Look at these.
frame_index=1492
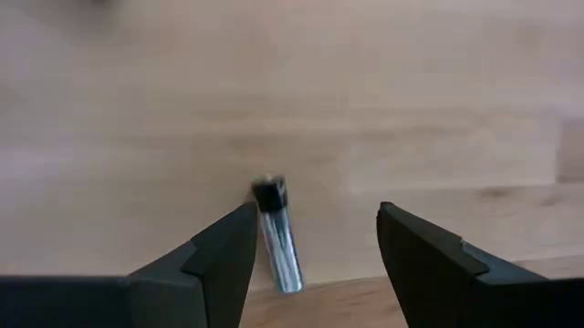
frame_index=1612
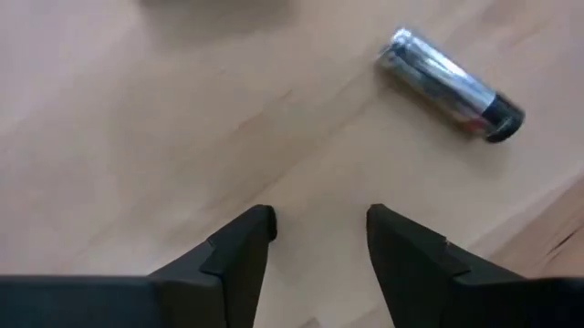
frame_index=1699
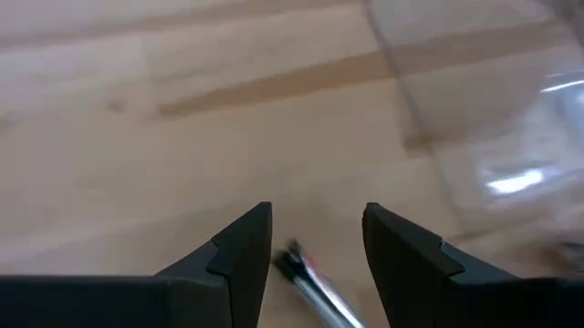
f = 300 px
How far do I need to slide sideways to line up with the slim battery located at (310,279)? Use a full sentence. The arm's lateral step to align the jaws with the slim battery located at (310,279) is 0.003 m left.
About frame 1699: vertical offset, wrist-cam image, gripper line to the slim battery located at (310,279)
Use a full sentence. Looking through the wrist camera, the vertical separation between the gripper's forward line and the slim battery located at (310,279) is 0.037 m down.
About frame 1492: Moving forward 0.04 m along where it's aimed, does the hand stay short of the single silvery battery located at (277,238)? no
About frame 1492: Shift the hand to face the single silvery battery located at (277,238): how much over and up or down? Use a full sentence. Along its own axes, the gripper should go toward the single silvery battery located at (277,238) by 0.018 m left and 0.022 m down.
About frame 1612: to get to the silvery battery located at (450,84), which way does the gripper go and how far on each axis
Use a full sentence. The arm brings its fingertips to the silvery battery located at (450,84) by translating the gripper 0.040 m right, 0.048 m up and 0.000 m forward.
